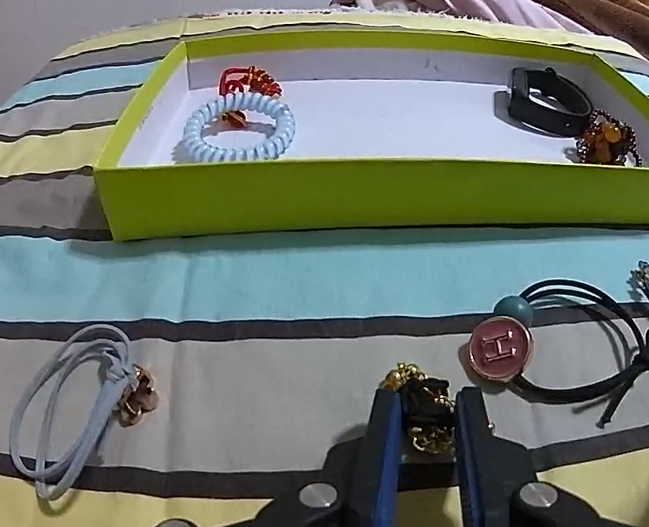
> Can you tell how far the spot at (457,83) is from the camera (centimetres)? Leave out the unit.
28.5
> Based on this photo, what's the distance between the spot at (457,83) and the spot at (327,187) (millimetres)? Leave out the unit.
167
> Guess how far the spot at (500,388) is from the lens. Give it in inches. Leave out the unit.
5.3
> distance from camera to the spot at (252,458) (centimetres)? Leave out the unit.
12.3
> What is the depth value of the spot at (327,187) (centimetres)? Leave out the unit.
17.0
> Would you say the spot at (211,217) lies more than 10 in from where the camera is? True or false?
False
